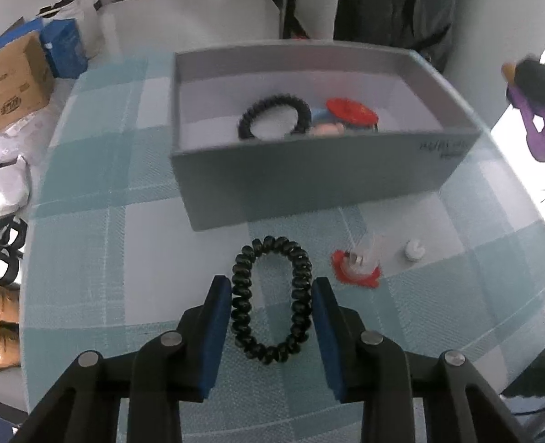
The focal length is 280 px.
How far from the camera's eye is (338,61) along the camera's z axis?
0.179 metres

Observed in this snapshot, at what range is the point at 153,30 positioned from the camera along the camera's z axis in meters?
1.119

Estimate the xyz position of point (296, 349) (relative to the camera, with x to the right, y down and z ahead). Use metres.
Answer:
(0.011, 0.056, 0.114)

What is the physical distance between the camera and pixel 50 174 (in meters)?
0.163

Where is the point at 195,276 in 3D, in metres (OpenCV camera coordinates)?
(-0.040, 0.029, 0.142)

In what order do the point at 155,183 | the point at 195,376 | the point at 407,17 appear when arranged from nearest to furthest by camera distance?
the point at 195,376, the point at 155,183, the point at 407,17

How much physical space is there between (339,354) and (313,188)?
9.2cm

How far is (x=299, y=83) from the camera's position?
0.627 feet

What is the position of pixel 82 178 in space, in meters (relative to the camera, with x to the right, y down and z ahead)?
(-0.134, -0.030, 0.165)

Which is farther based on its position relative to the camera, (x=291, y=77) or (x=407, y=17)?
(x=407, y=17)

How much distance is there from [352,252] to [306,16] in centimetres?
118.5

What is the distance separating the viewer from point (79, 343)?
0.114 meters

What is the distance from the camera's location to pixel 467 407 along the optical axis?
4.6 centimetres

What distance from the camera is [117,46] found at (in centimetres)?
102.9

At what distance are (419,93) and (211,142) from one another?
0.164m

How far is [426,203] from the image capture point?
0.589 feet

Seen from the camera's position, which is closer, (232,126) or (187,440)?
(187,440)

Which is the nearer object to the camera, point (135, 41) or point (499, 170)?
point (499, 170)

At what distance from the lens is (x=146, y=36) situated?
1082 millimetres

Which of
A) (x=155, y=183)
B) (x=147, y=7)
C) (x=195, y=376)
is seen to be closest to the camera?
(x=195, y=376)

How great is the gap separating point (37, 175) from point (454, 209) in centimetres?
97.5

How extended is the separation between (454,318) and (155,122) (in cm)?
25.1

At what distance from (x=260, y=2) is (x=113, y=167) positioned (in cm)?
185.5
